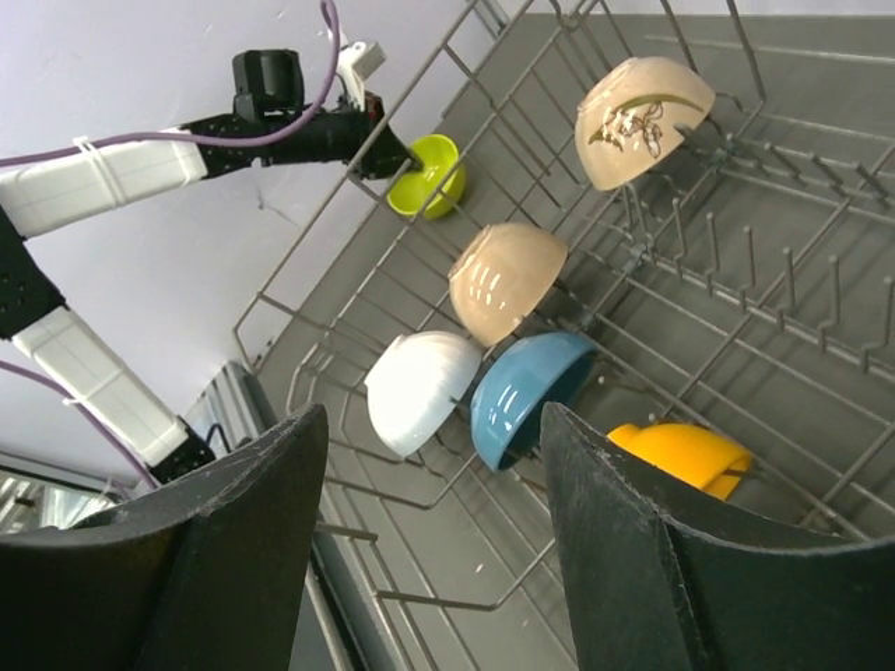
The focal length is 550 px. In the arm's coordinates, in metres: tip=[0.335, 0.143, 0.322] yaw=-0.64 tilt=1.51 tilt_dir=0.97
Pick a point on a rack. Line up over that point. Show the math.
Rack: at (760, 210)
Where the gripper would land: (718, 592)
Gap right in the image ≈ 0.112 m
Gap up in the image ≈ 0.273 m
Image right, in the arm's axes = (cos(yaw), sin(yaw)) = (cos(-0.64), sin(-0.64)) = (0.802, -0.597)
Image up, in the arm's axes = (-sin(yaw), cos(yaw)) = (0.597, 0.802)
Move = gap right × image right + gap up × image up = 0.112 × (0.802, -0.597) + 0.273 × (0.597, 0.802) = (0.253, 0.152) m
Target = tip + move = (0.335, 0.143) + (0.253, 0.152) = (0.588, 0.295) m
Length of the move = √(0.253² + 0.152²) = 0.295 m
Lined up before the move (within 0.02 m)? 0.295 ≥ 0.02, so no
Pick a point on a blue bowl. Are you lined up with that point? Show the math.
Blue bowl: at (546, 369)
Where the gripper would land: (718, 592)
Gap right in the image ≈ -0.044 m
Gap up in the image ≈ 0.121 m
Image right, in the arm's axes = (cos(yaw), sin(yaw)) = (cos(-0.64), sin(-0.64)) = (0.802, -0.597)
Image up, in the arm's axes = (-sin(yaw), cos(yaw)) = (0.597, 0.802)
Move = gap right × image right + gap up × image up = -0.044 × (0.802, -0.597) + 0.121 × (0.597, 0.802) = (0.037, 0.123) m
Target = tip + move = (0.335, 0.143) + (0.037, 0.123) = (0.372, 0.266) m
Length of the move = √(0.037² + 0.123²) = 0.128 m
Lined up (within 0.02 m)? 0.128 ≥ 0.02, so no
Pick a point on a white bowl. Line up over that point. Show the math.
White bowl: at (424, 373)
Where the gripper would land: (718, 592)
Gap right in the image ≈ -0.154 m
Gap up in the image ≈ 0.166 m
Image right, in the arm's axes = (cos(yaw), sin(yaw)) = (cos(-0.64), sin(-0.64)) = (0.802, -0.597)
Image up, in the arm's axes = (-sin(yaw), cos(yaw)) = (0.597, 0.802)
Move = gap right × image right + gap up × image up = -0.154 × (0.802, -0.597) + 0.166 × (0.597, 0.802) = (-0.024, 0.225) m
Target = tip + move = (0.335, 0.143) + (-0.024, 0.225) = (0.311, 0.368) m
Length of the move = √((-0.024)² + 0.225²) = 0.226 m
Lined up before the move (within 0.02 m)? 0.226 ≥ 0.02, so no
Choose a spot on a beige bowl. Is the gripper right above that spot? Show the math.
Beige bowl: at (629, 112)
Where the gripper would land: (718, 592)
Gap right in the image ≈ 0.055 m, ignoring height (the point only appears left of the landing spot because of the viewpoint)
Gap up in the image ≈ 0.318 m
Image right, in the arm's axes = (cos(yaw), sin(yaw)) = (cos(-0.64), sin(-0.64)) = (0.802, -0.597)
Image up, in the arm's axes = (-sin(yaw), cos(yaw)) = (0.597, 0.802)
Move = gap right × image right + gap up × image up = 0.055 × (0.802, -0.597) + 0.318 × (0.597, 0.802) = (0.234, 0.222) m
Target = tip + move = (0.335, 0.143) + (0.234, 0.222) = (0.569, 0.365) m
Length of the move = √(0.234² + 0.222²) = 0.323 m
Lined up (within 0.02 m)? 0.323 ≥ 0.02, so no
